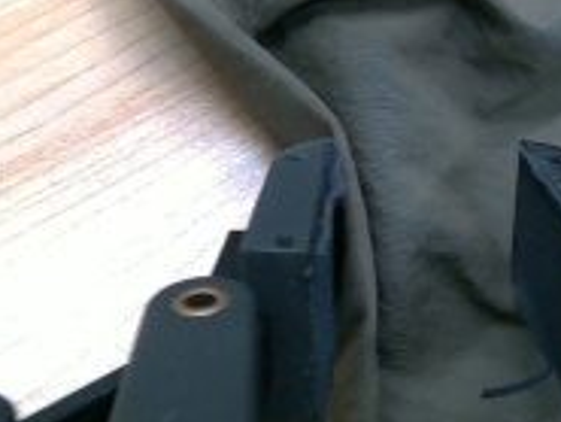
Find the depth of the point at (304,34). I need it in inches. 4.4
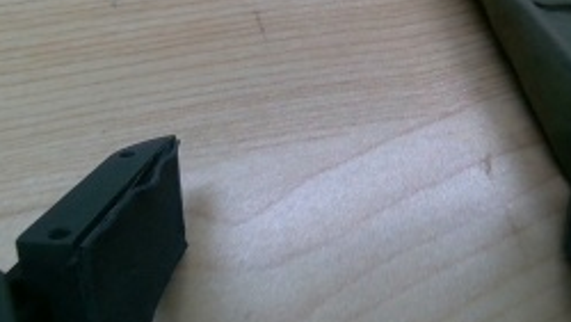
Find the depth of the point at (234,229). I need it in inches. 4.3
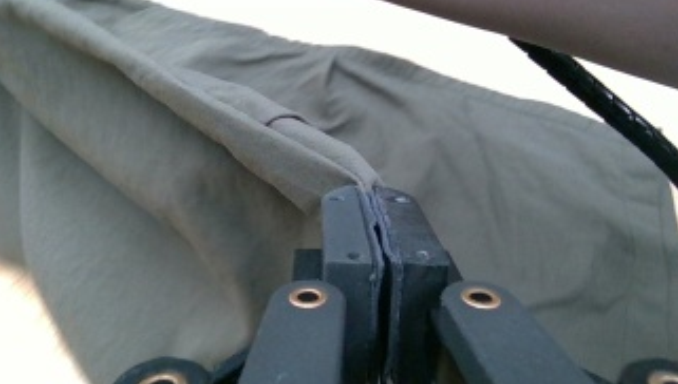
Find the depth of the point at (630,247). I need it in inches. 10.3
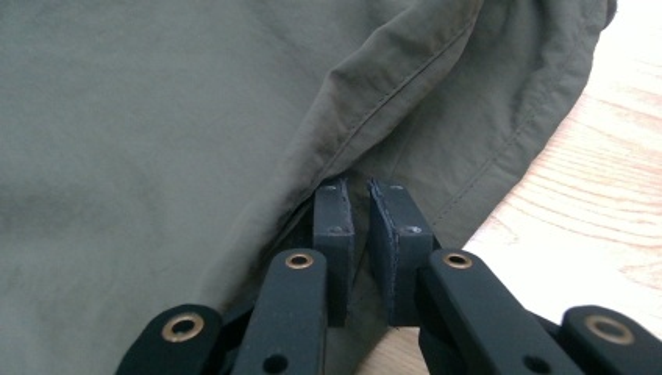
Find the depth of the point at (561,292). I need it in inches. 4.0
